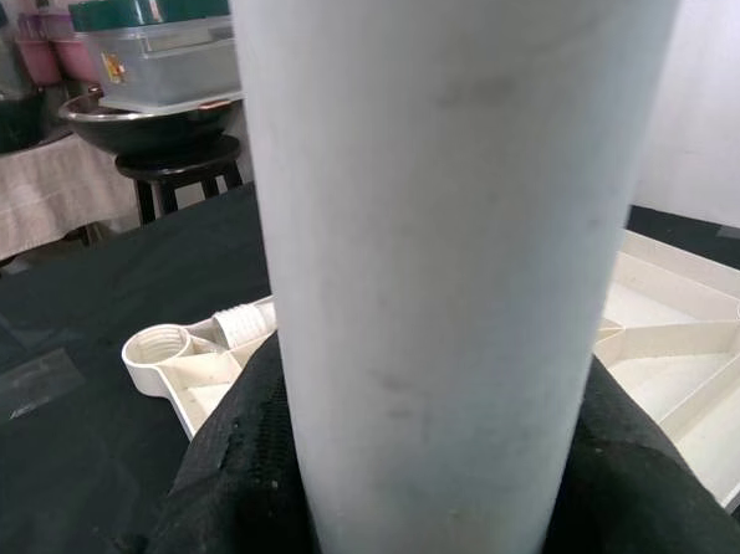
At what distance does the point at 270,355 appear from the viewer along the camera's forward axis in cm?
7.7

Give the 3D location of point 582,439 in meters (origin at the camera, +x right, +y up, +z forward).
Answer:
(0.026, -0.019, 0.060)

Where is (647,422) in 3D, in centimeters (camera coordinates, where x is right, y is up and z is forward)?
(3.5, -1.8, 6.3)

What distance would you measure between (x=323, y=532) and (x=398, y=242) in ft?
0.123

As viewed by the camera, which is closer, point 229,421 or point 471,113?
point 471,113

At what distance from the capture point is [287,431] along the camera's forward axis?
0.063 meters

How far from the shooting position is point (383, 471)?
5.3cm

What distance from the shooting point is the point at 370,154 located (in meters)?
0.047

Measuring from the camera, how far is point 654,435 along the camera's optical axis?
0.061 meters

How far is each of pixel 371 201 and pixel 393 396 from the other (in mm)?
20

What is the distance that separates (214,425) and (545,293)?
0.144 feet

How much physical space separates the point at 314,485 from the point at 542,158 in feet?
0.144

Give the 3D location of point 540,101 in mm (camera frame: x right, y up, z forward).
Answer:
(15, 15, 44)

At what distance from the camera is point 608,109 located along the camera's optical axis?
4.6 cm

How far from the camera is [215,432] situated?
0.209ft

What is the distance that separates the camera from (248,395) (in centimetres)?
6.8

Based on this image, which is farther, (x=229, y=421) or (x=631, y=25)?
(x=229, y=421)

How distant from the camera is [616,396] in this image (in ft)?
0.215
